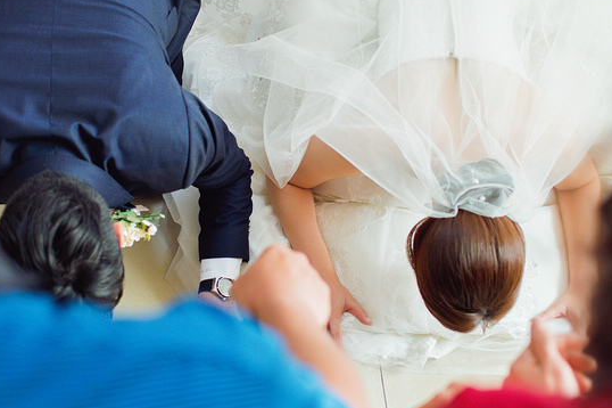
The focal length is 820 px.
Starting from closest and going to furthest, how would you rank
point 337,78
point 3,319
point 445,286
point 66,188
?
1. point 3,319
2. point 66,188
3. point 445,286
4. point 337,78

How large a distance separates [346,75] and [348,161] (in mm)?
172

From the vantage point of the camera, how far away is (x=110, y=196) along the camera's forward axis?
1372 mm

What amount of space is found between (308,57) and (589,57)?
61 cm

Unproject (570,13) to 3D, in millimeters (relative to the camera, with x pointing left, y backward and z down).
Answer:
(-575, -1805, -417)

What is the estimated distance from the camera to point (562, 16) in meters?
1.80

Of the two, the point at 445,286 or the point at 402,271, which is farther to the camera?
the point at 402,271

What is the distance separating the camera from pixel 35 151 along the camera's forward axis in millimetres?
1283

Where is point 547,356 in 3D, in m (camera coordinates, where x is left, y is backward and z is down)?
(-0.27, -0.94, 0.17)

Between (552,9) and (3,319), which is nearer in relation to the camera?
(3,319)

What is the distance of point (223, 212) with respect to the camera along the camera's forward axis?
164cm

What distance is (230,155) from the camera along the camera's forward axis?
1.53 metres

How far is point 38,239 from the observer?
3.31 feet

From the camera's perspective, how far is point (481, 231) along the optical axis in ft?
4.37

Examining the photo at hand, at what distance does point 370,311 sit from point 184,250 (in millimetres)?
418

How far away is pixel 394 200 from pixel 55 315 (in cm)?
129

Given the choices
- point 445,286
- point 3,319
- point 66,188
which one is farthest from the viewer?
point 445,286

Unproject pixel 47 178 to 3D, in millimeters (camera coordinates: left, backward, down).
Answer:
(357, -1108, -35)

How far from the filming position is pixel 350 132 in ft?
5.03

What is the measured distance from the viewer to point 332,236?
175cm

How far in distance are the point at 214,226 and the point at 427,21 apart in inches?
23.4

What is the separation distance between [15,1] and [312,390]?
1125 millimetres

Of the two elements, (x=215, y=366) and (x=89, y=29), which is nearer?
(x=215, y=366)
